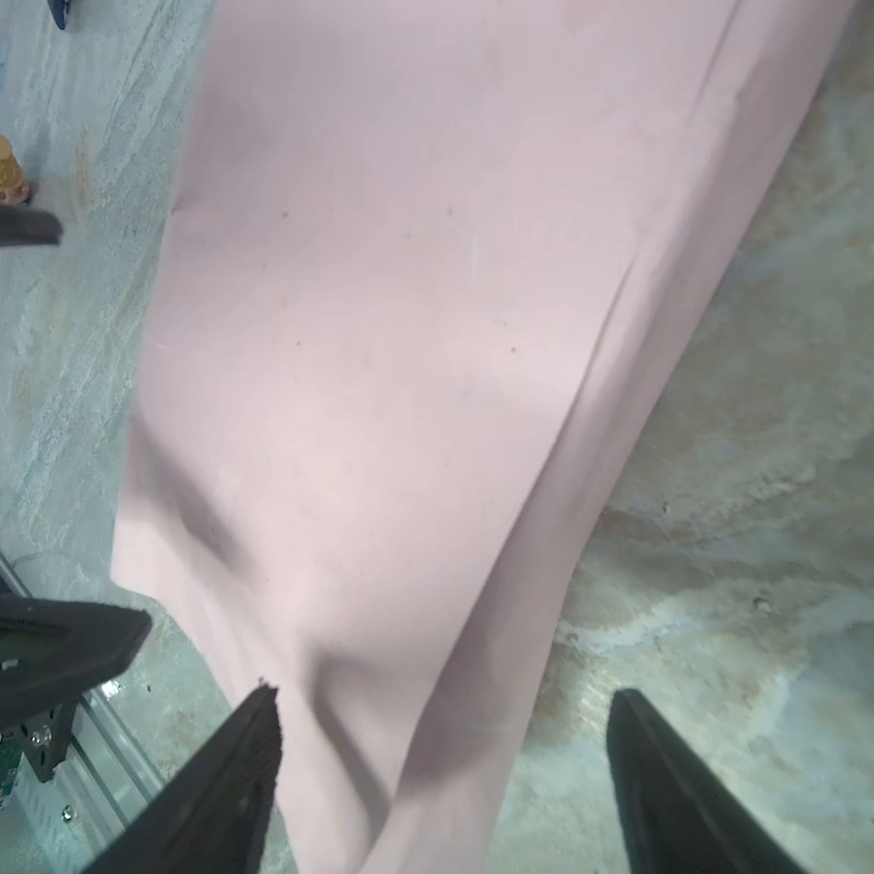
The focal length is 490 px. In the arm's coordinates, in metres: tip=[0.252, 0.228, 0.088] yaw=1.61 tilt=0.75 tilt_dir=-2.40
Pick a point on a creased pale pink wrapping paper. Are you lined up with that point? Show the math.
Creased pale pink wrapping paper: pixel (469, 183)
Where the gripper would land, going straight down: (575, 620)
Gap right in the image ≈ 0.008 m (measured in the arm's xy plane; from this camera angle, the point appears left of the landing spot)
Gap up in the image ≈ 0.095 m
Image right, in the arm's axes = (cos(yaw), sin(yaw)) = (cos(1.61), sin(1.61)) = (-0.039, 0.999)
Image up, in the arm's axes = (-sin(yaw), cos(yaw)) = (-0.999, -0.039)
Move = gap right × image right + gap up × image up = 0.008 × (-0.039, 0.999) + 0.095 × (-0.999, -0.039) = (-0.095, 0.004) m
Goal = tip + move = (0.252, 0.228) + (-0.095, 0.004) = (0.157, 0.232) m
Length of the move = √((-0.095)² + 0.004²) = 0.095 m
Lined up (within 0.02 m)? 0.095 ≥ 0.02, so no
